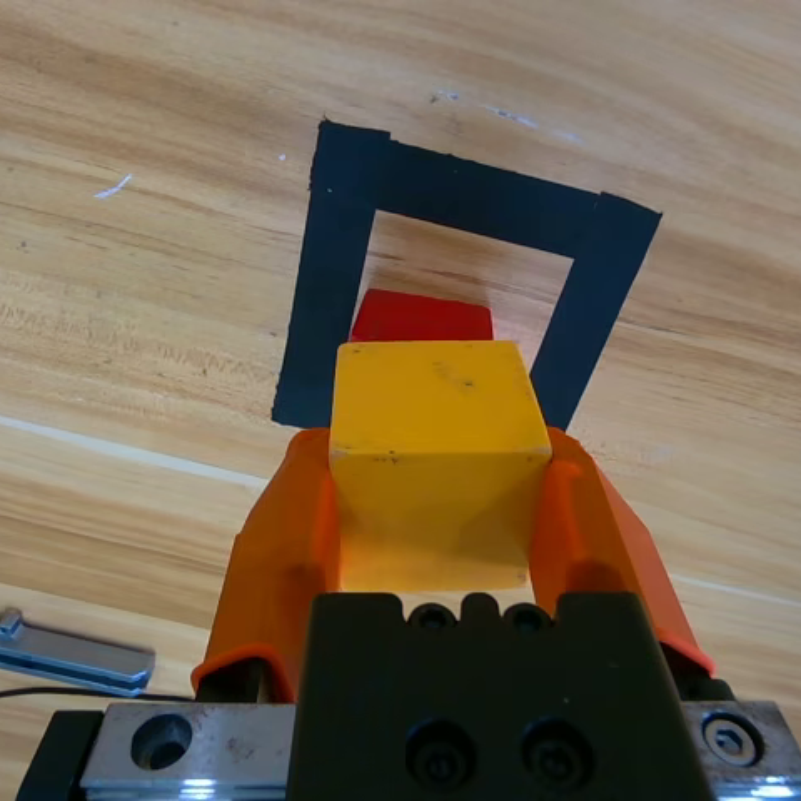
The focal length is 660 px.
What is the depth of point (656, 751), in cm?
6.3
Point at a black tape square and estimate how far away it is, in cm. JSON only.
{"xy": [589, 316], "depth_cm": 20.9}
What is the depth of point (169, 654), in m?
0.31
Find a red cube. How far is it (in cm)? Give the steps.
Pixel: (423, 312)
Edge pixels: (359, 315), (491, 315)
Apparent size = 491 - 359 = 132 px
Physical size ≈ 4.1 cm
Depth = focal length × physical size / apparent size = 660 × 4.1 / 132 = 20.5 cm
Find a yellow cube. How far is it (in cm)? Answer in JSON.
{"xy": [436, 461], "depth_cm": 12.0}
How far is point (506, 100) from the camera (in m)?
0.18
